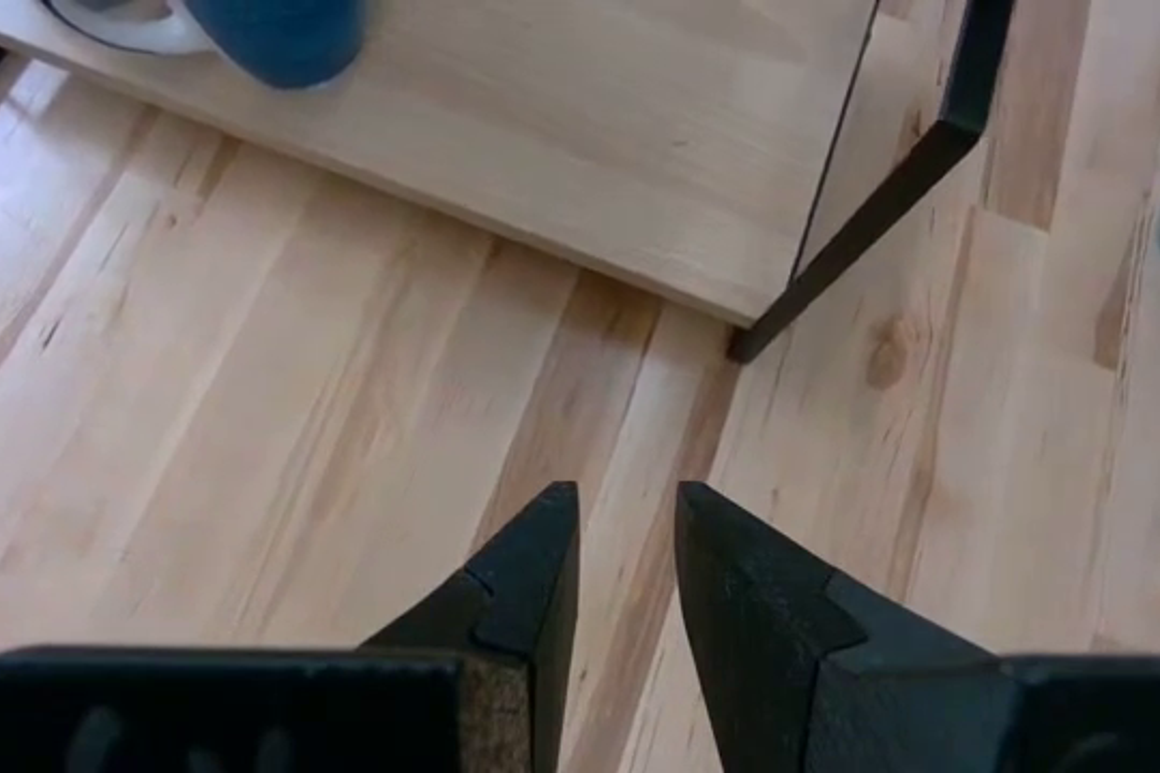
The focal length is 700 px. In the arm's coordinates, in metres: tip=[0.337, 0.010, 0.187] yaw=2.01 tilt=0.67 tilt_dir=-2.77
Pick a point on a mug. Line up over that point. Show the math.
Mug: pixel (288, 39)
Where the gripper would land: (572, 583)
Offset right in the image: about -0.115 m
Offset up in the image: about 0.198 m
Image right, in the arm's axes = (cos(yaw), sin(yaw)) = (cos(2.01), sin(2.01)) = (-0.425, 0.905)
Image up, in the arm's axes = (-sin(yaw), cos(yaw)) = (-0.905, -0.425)
Move = offset right * image right + offset up * image up = -0.115 * (-0.425, 0.905) + 0.198 * (-0.905, -0.425) = (-0.130, -0.188) m
Goal = tip + move = (0.337, 0.010) + (-0.130, -0.188) = (0.207, -0.178) m
Distance to move = sqrt((-0.130)^2 + (-0.188)^2) = 0.229 m
Lined up before moving (within 0.02 m)? 0.229 >= 0.02, so no
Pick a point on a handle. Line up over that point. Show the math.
Handle: pixel (168, 35)
Where the gripper would land: (572, 583)
Offset right in the image: about -0.177 m
Offset up in the image: about 0.222 m
Image right, in the arm's axes = (cos(yaw), sin(yaw)) = (cos(2.01), sin(2.01)) = (-0.425, 0.905)
Image up, in the arm's axes = (-sin(yaw), cos(yaw)) = (-0.905, -0.425)
Move = offset right * image right + offset up * image up = -0.177 * (-0.425, 0.905) + 0.222 * (-0.905, -0.425) = (-0.126, -0.255) m
Goal = tip + move = (0.337, 0.010) + (-0.126, -0.255) = (0.211, -0.245) m
Distance to move = sqrt((-0.126)^2 + (-0.255)^2) = 0.284 m
Lined up before moving (within 0.02 m)? 0.284 >= 0.02, so no
